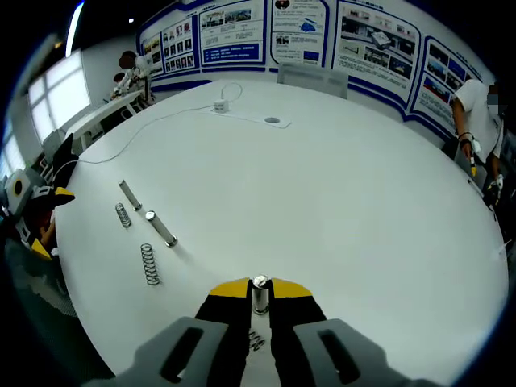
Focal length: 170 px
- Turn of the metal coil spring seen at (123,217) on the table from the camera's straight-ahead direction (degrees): 53
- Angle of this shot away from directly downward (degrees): 43
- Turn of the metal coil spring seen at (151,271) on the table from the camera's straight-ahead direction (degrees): 29
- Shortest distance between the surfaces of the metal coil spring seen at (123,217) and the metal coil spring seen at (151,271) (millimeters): 50
